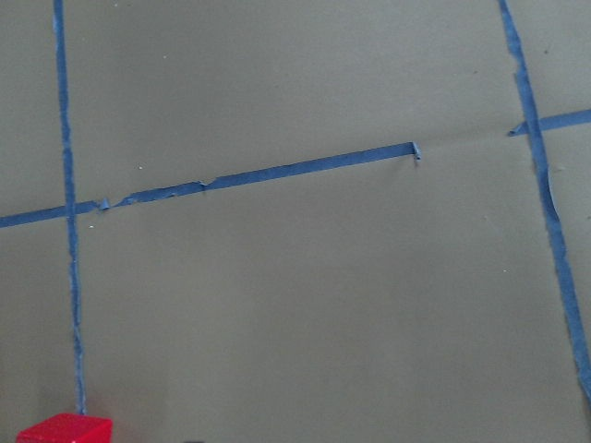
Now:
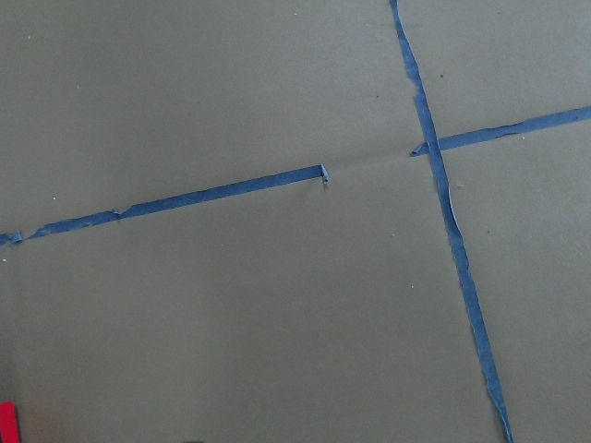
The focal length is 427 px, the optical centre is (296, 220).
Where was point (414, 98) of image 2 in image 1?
[514, 74]
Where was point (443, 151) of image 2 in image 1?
[544, 132]
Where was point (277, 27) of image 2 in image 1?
out of view
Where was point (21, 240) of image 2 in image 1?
[108, 208]
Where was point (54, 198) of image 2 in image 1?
[140, 167]
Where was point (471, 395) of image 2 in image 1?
[562, 383]
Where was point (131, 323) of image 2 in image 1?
[216, 293]
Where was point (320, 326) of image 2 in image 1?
[407, 305]
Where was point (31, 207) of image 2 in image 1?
[118, 175]
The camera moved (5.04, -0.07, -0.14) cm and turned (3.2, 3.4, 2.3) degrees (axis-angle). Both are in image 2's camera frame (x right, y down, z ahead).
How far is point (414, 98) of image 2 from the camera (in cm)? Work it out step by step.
Same point in image 1: (514, 74)
Lens distortion: small
With the camera's turn undone = (514, 74) rotated by (-3.2, -3.4, -2.3) degrees = (474, 96)
Shift in x = 474 - 414 = 60 px
Pixels from centre = 474 - 296 = 178 px
Depth = (focal length · move right - pixels from centre · move ahead) / shift = (427 · 5.04 - 178 · (-0.14)) / 60 = (2152.08 - (-24.92)) / 60 = 2177 / 60 = 36.3 cm
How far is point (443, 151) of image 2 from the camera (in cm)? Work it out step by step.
Same point in image 1: (544, 132)
Lens distortion: small
With the camera's turn undone = (544, 132) rotated by (-3.2, -3.4, -2.3) degrees = (506, 150)
Shift in x = 506 - 443 = 63 px
Pixels from centre = 506 - 296 = 210 px
Depth = (focal length · move right - pixels from centre · move ahead) / shift = (427 · 5.04 - 210 · (-0.14)) / 63 = (2152.08 - (-29.4)) / 63 = 2181.48 / 63 = 34.6 cm
